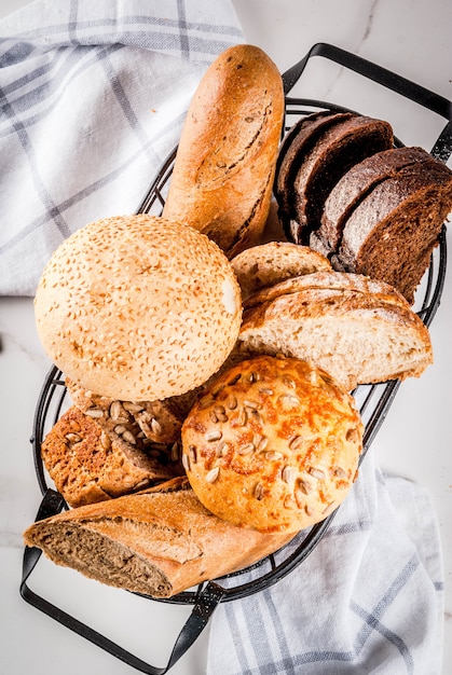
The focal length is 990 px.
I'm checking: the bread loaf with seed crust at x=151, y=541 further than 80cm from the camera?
no

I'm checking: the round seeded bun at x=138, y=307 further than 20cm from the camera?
yes

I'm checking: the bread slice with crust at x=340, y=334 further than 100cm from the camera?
no

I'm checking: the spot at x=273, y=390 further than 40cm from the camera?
yes

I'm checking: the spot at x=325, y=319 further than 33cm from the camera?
yes

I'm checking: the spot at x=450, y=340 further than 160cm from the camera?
no

